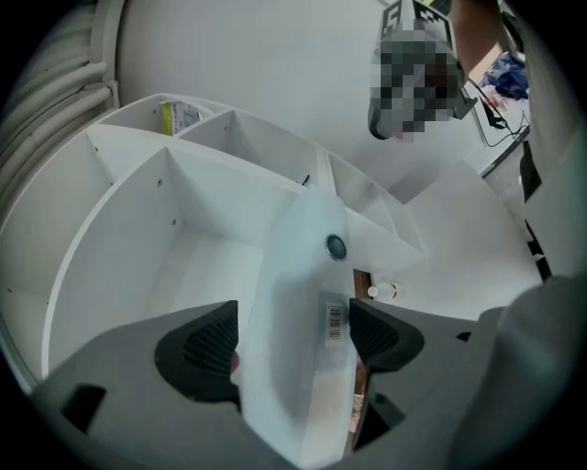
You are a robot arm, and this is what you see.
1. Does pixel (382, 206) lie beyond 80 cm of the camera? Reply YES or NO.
NO
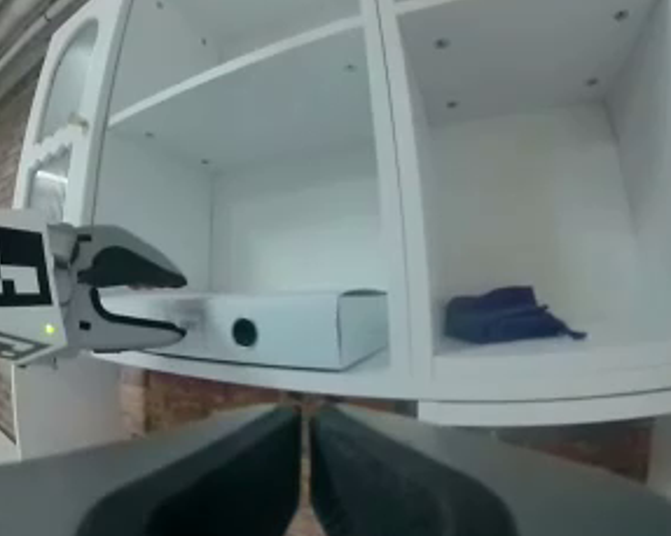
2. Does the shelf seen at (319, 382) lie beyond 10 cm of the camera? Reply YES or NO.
YES
